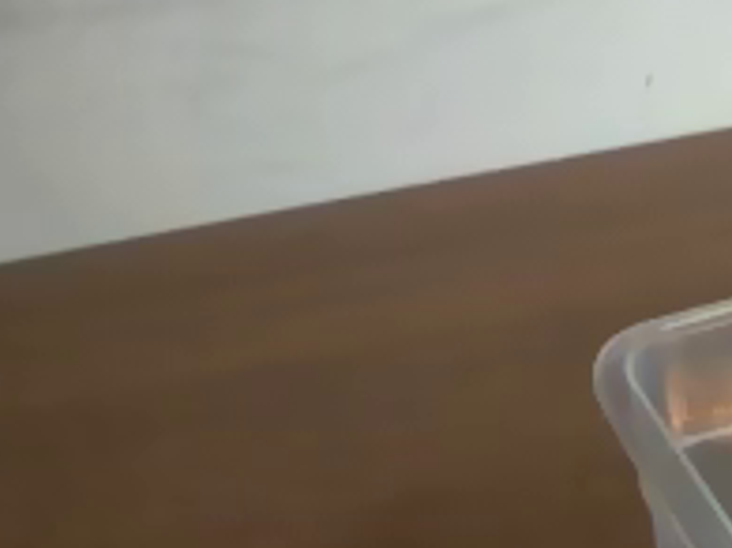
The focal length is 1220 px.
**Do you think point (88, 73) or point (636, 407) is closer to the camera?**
Point (636, 407) is in front.

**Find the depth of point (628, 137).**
Estimated at 63.3 centimetres.

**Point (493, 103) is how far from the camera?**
About 62.4 centimetres from the camera.

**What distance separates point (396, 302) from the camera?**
Maybe 53.0 centimetres.

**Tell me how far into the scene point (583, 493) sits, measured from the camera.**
Its depth is about 39.2 centimetres.

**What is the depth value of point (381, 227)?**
60.0 centimetres, roughly.

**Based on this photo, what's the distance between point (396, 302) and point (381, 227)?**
7.8 centimetres or so.

